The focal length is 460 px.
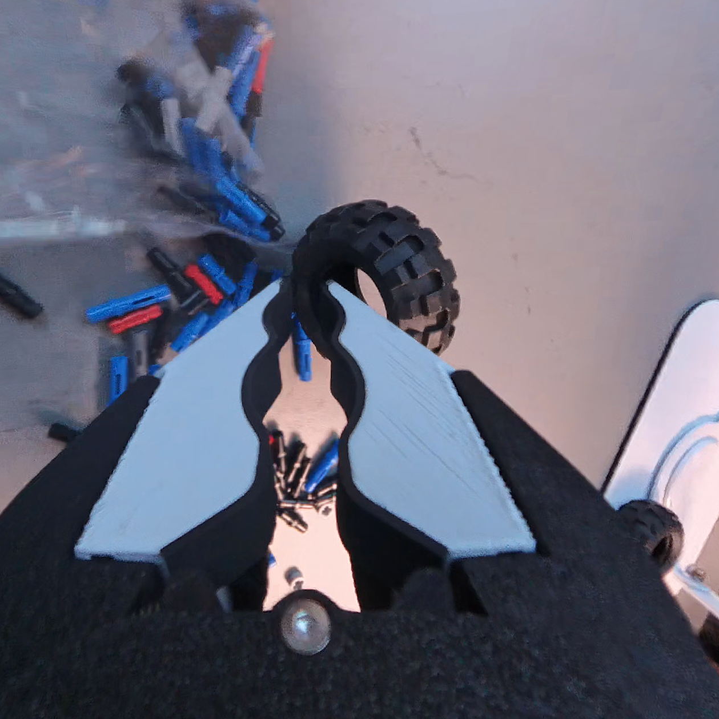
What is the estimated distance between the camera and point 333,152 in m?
0.151

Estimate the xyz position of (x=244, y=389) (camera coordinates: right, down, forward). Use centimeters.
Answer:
(-2.4, 0.6, 9.0)

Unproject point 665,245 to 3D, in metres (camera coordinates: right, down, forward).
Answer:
(0.161, -0.062, 0.263)

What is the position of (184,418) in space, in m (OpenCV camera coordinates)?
(-0.033, 0.011, 0.082)

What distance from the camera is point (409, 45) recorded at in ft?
0.501

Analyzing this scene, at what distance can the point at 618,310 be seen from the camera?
26.0 cm

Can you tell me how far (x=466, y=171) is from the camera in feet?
0.597

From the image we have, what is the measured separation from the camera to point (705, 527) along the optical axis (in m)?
0.392

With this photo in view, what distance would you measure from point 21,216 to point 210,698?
12.3 cm

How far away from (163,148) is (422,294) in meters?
0.085

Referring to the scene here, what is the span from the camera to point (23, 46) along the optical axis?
0.101 m

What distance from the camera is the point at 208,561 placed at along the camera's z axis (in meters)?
0.067

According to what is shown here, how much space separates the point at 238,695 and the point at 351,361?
6.4 cm

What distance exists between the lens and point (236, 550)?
71mm

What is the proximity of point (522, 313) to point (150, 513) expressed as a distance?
0.195 m

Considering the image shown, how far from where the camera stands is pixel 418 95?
16.0 centimetres

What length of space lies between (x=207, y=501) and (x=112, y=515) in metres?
0.014
